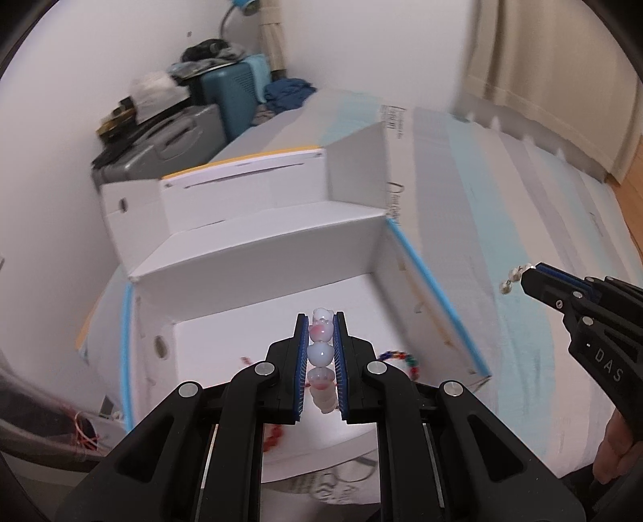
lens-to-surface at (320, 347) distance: 4.2 inches.
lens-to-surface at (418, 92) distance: 34.8 inches.
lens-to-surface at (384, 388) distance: 2.6 inches.
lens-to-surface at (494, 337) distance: 12.3 inches.
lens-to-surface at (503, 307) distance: 13.5 inches.
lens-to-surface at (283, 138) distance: 28.4 inches.
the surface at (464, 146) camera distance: 28.9 inches.
